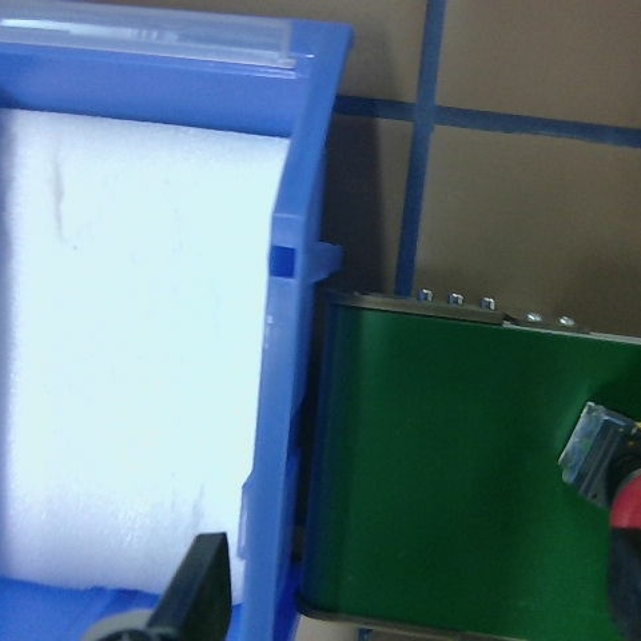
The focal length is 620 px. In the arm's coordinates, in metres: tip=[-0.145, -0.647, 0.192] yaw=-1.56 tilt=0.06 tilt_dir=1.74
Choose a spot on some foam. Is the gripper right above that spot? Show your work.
Foam: pixel (131, 226)
Spot straight below the gripper: (408, 417)
Gap right in the picture ≈ -0.142 m
Gap up in the picture ≈ 0.090 m
Picture right, in the arm's axes = (cos(yaw), sin(yaw)) = (cos(-1.56), sin(-1.56)) = (0.011, -1.000)
Picture up, in the arm's axes = (-sin(yaw), cos(yaw)) = (1.000, 0.011)
Move = gap right × picture right + gap up × picture up = -0.142 × (0.011, -1.000) + 0.090 × (1.000, 0.011) = (0.088, 0.143) m
New position = tip + move = (-0.145, -0.647) + (0.088, 0.143) = (-0.057, -0.504) m
Length of the move = √(0.088² + 0.143²) = 0.168 m
Lined up (within 0.02 m)? 0.168 ≥ 0.02, so no
